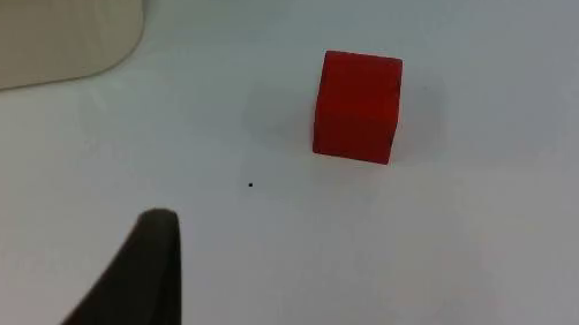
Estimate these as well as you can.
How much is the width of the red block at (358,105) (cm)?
Around 4.8 centimetres, I'd say.
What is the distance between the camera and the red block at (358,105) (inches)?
Approximately 16.4 inches.
